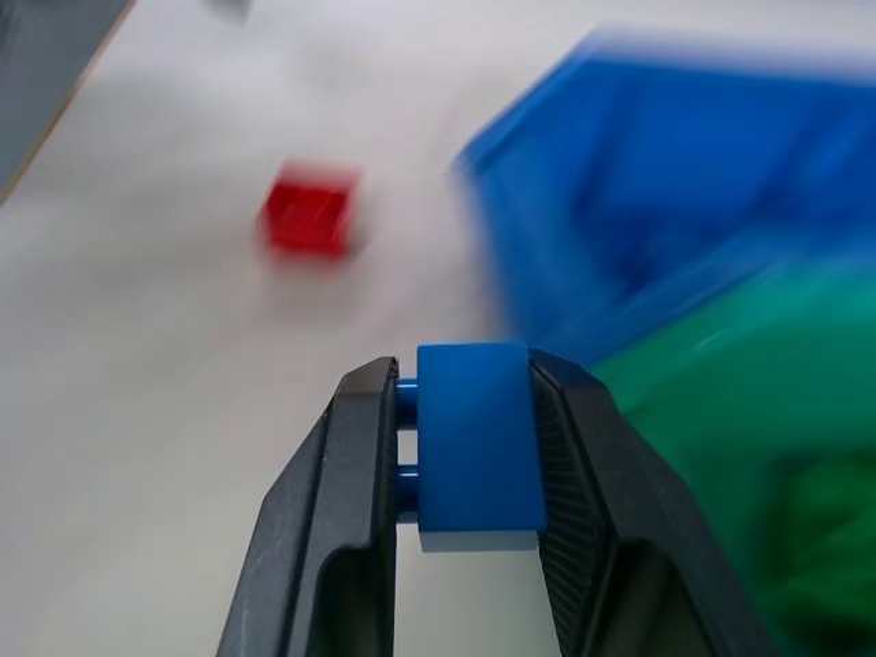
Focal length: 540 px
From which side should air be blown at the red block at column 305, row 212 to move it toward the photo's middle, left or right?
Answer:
Left.
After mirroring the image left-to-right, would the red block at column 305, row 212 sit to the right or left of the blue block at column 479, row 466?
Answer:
Right.
